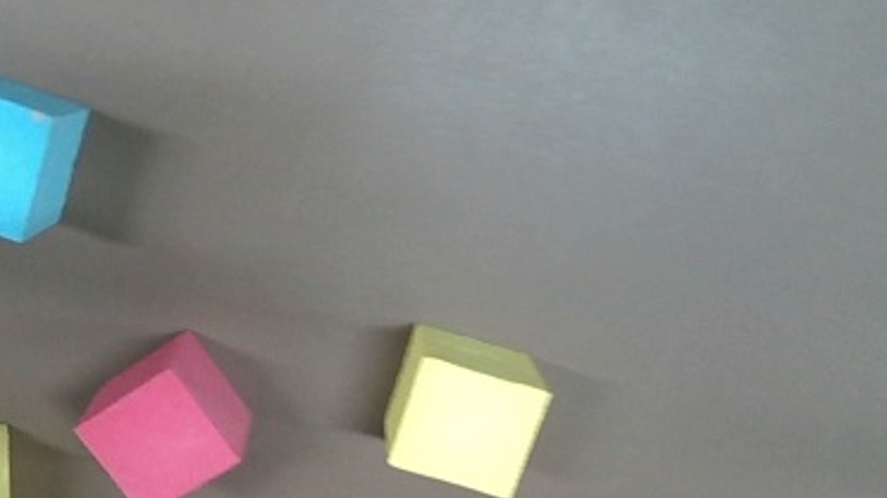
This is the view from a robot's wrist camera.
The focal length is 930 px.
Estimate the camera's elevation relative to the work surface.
0.471 metres

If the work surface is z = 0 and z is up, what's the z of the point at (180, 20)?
0.000 metres

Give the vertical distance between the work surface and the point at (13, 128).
0.057 metres

